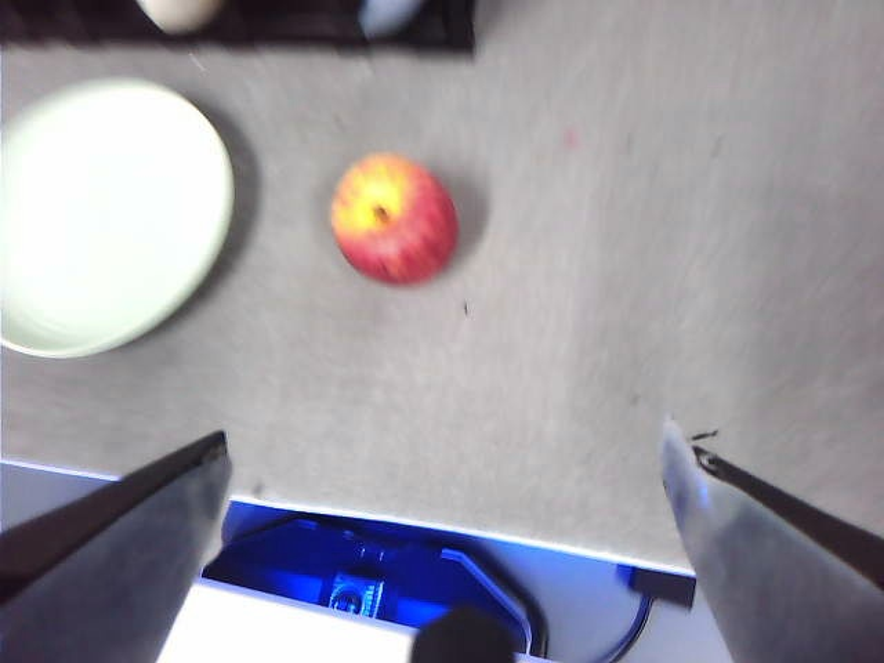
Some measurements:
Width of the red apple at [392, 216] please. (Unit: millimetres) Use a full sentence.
The width across the red apple at [392, 216] works out to 74 mm.
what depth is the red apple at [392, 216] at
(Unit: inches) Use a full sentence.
Looking through the camera, the red apple at [392, 216] is about 13.4 in away.
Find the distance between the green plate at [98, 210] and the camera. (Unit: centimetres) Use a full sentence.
The green plate at [98, 210] lies at roughly 43.8 cm from the camera.
